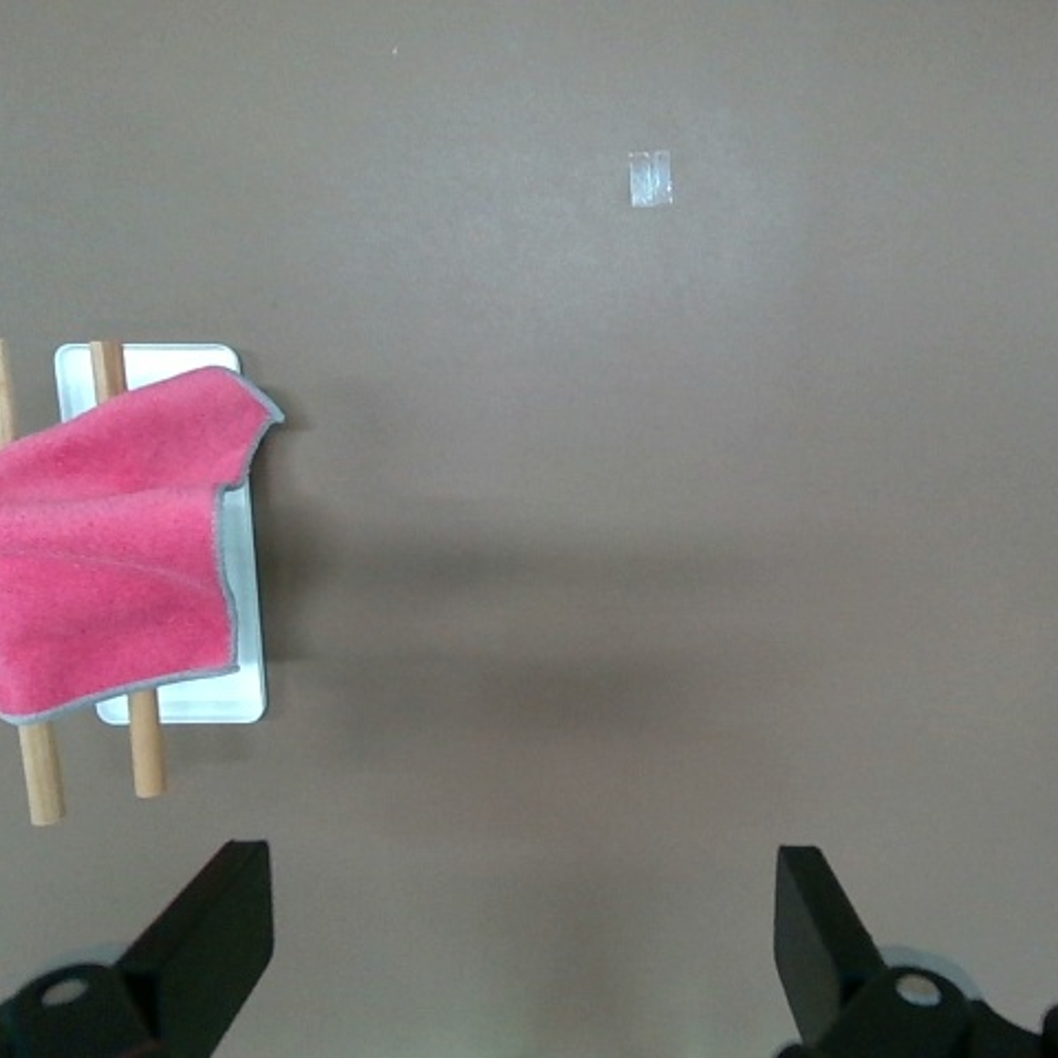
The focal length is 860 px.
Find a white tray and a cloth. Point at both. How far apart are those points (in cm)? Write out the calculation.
White tray: at (219, 699), depth ≈ 55.2 cm
Cloth: at (58, 571), depth ≈ 39.8 cm
Gap across the image ≈ 9.0 cm
Depth gap = 55.2 − 39.8 = 15.4 cm
Distance = √(gap across the image² + depth gap²) = √(9.0² + 15.4²) = 17.8 cm
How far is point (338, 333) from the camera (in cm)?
51.6
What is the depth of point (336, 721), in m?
0.564
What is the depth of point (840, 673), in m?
0.570
